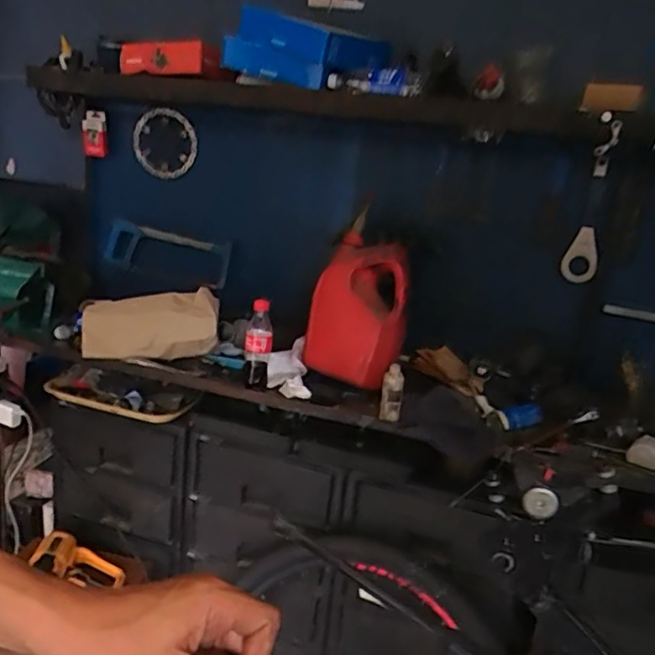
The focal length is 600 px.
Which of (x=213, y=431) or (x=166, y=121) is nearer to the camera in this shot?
(x=213, y=431)

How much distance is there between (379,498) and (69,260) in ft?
3.759

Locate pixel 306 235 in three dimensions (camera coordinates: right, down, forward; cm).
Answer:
(-4.9, -21.0, 135.8)

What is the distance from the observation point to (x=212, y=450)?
1.285 meters

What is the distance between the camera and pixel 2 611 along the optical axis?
333mm

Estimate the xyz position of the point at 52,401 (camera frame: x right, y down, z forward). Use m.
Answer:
(-0.644, 0.174, 1.395)

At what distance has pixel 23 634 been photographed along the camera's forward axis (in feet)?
1.093

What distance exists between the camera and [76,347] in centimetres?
131.0

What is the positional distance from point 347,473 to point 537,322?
0.632m

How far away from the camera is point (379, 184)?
129.6 centimetres

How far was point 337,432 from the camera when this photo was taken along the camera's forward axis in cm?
116.4

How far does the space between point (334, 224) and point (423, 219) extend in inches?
7.97

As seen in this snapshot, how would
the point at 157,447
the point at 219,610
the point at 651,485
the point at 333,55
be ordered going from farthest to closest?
the point at 157,447, the point at 333,55, the point at 651,485, the point at 219,610

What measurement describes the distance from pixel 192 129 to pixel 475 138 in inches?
28.84

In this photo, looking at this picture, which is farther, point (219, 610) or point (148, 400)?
point (148, 400)

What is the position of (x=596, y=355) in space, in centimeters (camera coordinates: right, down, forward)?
(62.5, 6.5, 138.4)

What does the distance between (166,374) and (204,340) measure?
0.114 meters

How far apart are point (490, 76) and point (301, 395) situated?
27.41 inches

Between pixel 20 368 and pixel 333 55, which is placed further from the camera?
pixel 20 368

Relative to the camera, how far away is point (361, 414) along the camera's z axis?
3.784 feet

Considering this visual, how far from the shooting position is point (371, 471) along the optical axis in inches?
45.33

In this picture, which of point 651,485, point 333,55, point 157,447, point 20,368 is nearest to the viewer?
point 651,485

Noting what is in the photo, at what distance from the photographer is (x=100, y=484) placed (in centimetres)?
142.0
